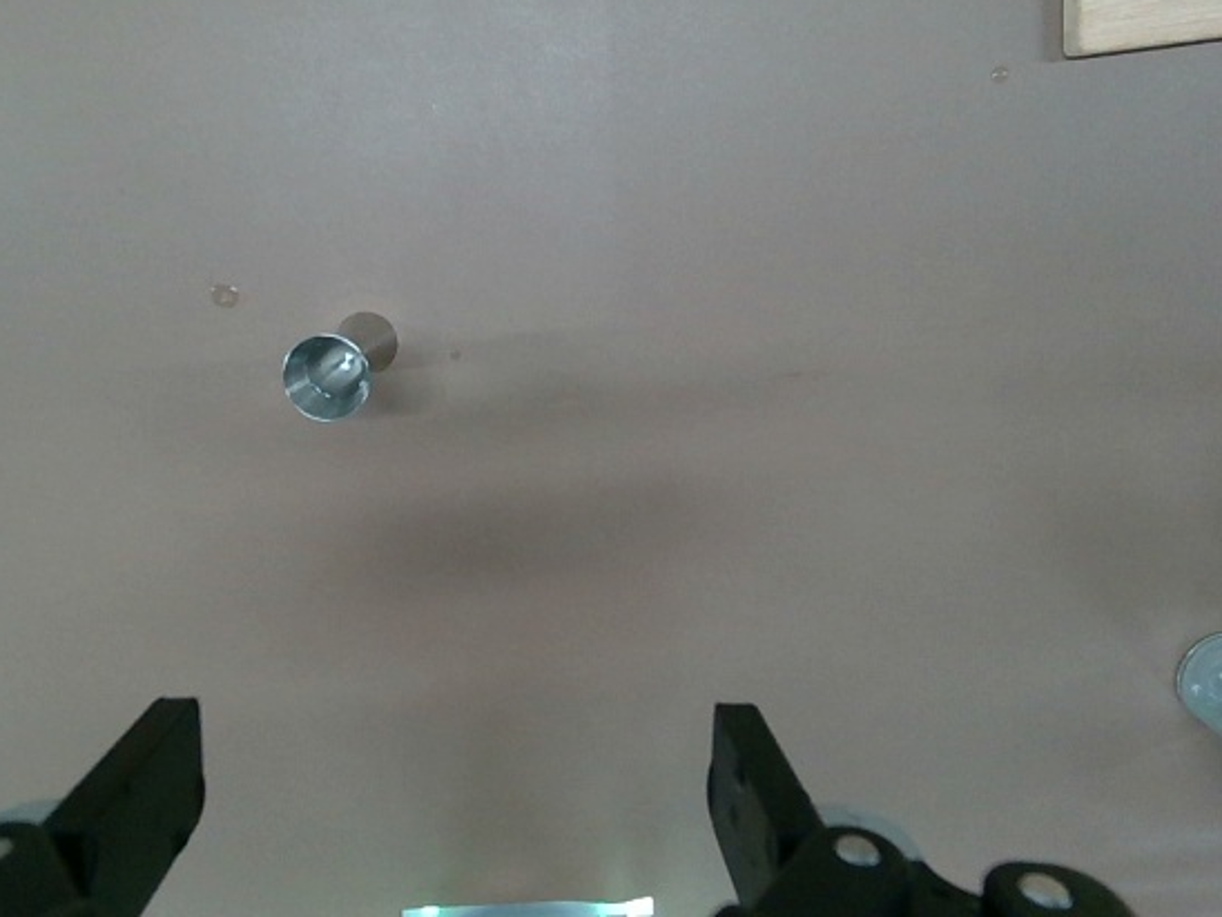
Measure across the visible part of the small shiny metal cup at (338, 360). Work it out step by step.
True size ~ 4.2 cm
Opposite edges: (326, 335), (362, 405)
Size in pixels = sqrt((362 - 326)**2 + (405 - 335)**2) = 79 px
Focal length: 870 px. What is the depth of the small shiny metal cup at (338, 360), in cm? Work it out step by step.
Distance from the camera = focal length * true size / size in pixels = 870 * 4.2 / 79 = 46.3 cm
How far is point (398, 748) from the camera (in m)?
0.643
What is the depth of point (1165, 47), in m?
0.530
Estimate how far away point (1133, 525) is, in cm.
60.0
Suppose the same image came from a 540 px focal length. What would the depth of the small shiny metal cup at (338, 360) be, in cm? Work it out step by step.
Distance from the camera = focal length * true size / size in pixels = 540 * 4.2 / 79 = 28.7 cm
